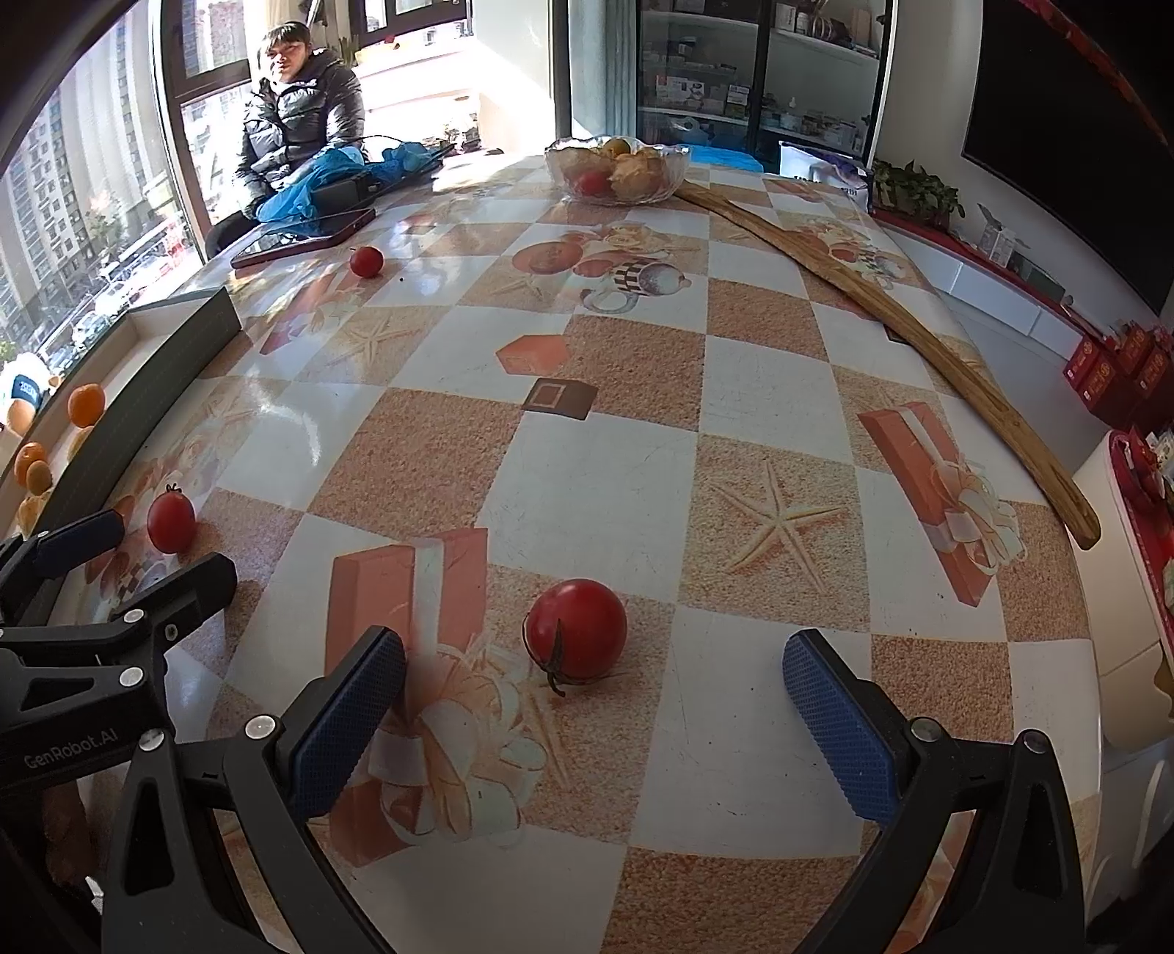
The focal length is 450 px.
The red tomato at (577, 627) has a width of 24 mm.
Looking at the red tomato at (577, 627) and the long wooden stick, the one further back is the long wooden stick.
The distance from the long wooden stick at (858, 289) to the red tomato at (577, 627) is 255 mm.
